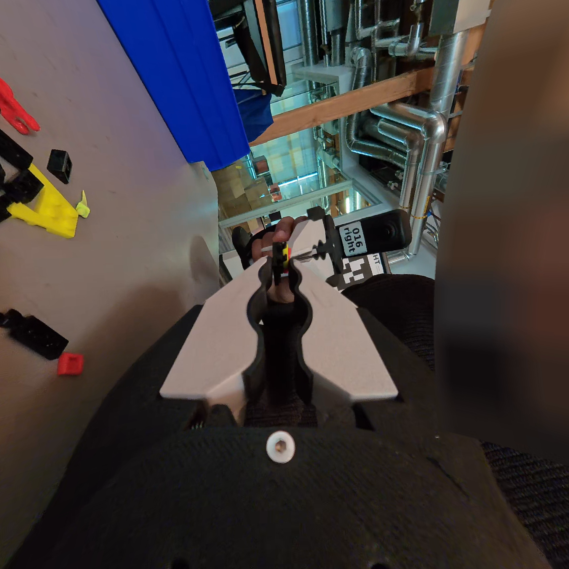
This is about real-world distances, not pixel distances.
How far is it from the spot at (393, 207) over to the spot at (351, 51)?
Measured point to point, the spot at (393, 207) and the spot at (351, 51) are 2.51 m apart.
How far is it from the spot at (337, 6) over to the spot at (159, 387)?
Measured point to point, the spot at (337, 6) and the spot at (159, 387) are 5.72 m apart.
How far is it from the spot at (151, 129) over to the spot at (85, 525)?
Measured point to point, the spot at (151, 129) and the spot at (85, 525) are 0.34 m apart.
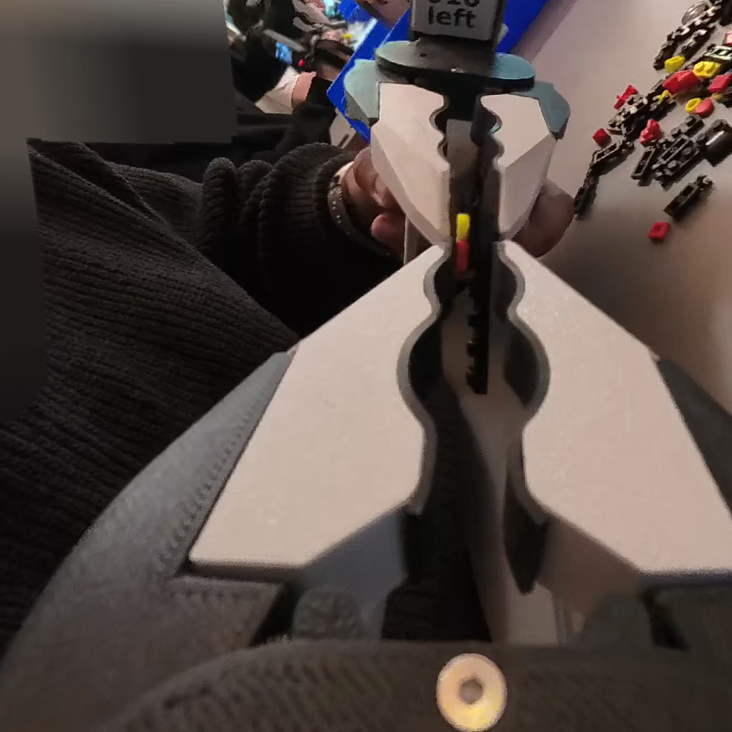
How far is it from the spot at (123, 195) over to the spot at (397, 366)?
Measured point to point, the spot at (123, 195) and the spot at (397, 366) are 0.35 m apart.
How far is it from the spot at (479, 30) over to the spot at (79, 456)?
Measured point to point, the spot at (479, 30) and the spot at (79, 456) are 0.24 m apart.
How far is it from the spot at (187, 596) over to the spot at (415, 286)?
Measured point to point, the spot at (187, 596) and the spot at (415, 286) are 0.06 m apart.
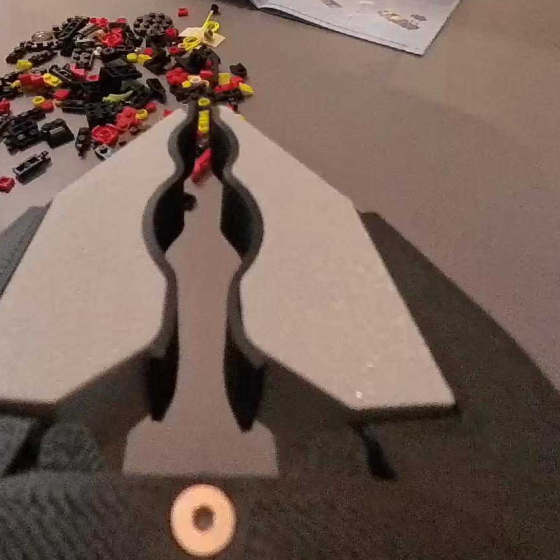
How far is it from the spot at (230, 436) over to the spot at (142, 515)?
Measured point to point, the spot at (230, 436) and the spot at (142, 515) are 0.16 m apart.
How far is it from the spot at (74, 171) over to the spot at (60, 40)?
Measured point to point, the spot at (74, 171) and the spot at (60, 40) are 0.14 m apart.
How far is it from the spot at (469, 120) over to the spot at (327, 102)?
Measured point to point, the spot at (469, 120) and the spot at (327, 102) are 0.09 m apart.
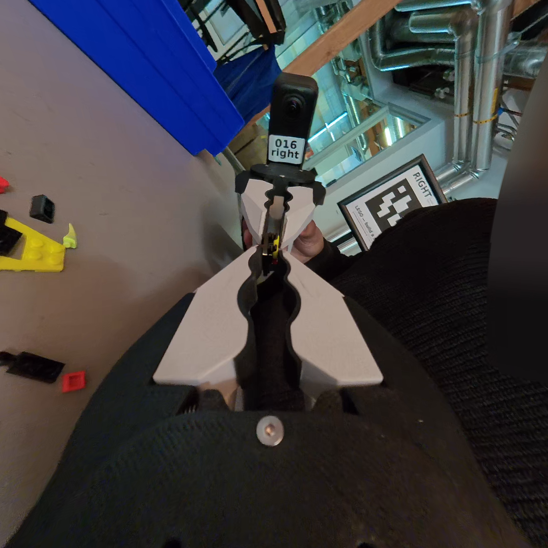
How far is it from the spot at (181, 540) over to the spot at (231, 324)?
Measured point to point, the spot at (181, 540) and the spot at (231, 324) are 0.05 m apart.
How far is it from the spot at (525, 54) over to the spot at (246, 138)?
Measured point to point, the spot at (525, 54) and the spot at (246, 138) are 3.25 m apart.
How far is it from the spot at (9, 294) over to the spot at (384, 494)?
Measured point to point, the spot at (9, 294) and the spot at (384, 494) are 0.16 m apart.
